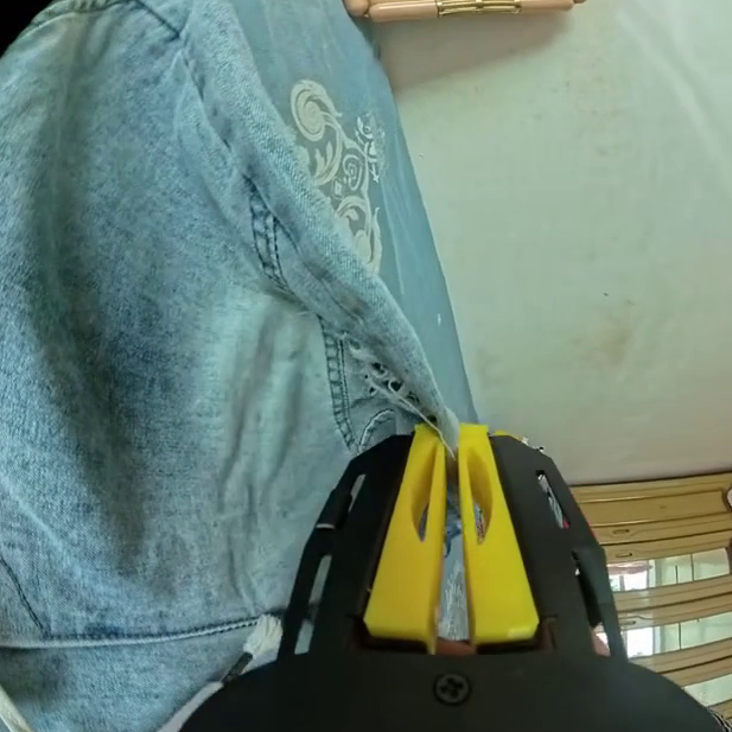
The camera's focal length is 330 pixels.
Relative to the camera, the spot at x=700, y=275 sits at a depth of 595 mm.
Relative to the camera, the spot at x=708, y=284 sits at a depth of 595 mm.
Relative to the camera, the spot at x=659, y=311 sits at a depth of 726 mm.
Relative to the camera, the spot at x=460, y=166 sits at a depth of 657 mm.
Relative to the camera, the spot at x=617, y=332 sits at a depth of 833 mm.
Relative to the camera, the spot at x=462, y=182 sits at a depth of 682 mm.
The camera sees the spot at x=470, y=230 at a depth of 765 mm.
